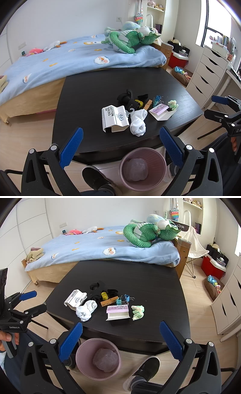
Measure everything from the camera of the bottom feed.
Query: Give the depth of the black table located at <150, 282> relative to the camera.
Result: 36 centimeters.
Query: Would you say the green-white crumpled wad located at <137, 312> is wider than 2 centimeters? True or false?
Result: True.
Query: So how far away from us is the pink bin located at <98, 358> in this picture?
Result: 46 centimeters.
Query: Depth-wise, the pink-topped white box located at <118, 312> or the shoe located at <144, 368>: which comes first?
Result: The pink-topped white box.
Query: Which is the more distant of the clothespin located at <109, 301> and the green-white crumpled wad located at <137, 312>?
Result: The clothespin.
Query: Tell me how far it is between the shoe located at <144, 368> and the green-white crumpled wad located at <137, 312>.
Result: 40 centimeters.
